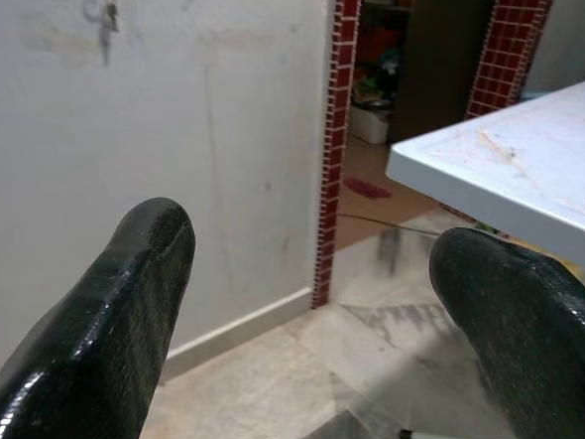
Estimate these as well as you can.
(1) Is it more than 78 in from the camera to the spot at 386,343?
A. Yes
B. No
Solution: B.
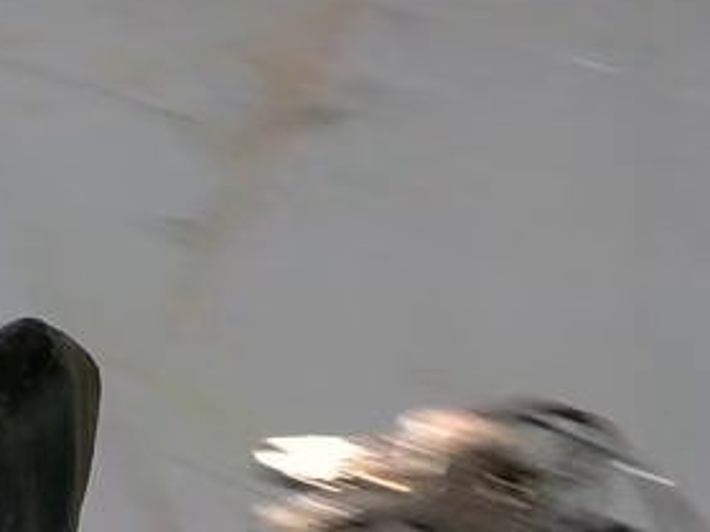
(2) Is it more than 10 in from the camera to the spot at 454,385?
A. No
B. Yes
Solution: A.
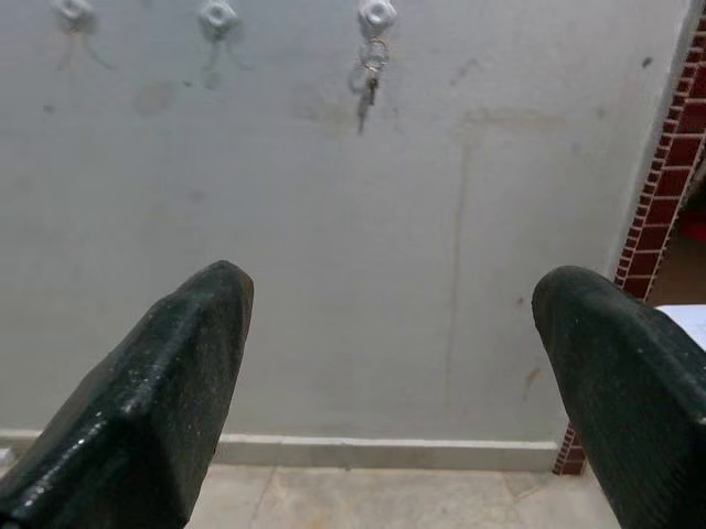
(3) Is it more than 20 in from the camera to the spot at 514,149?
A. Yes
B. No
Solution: A.
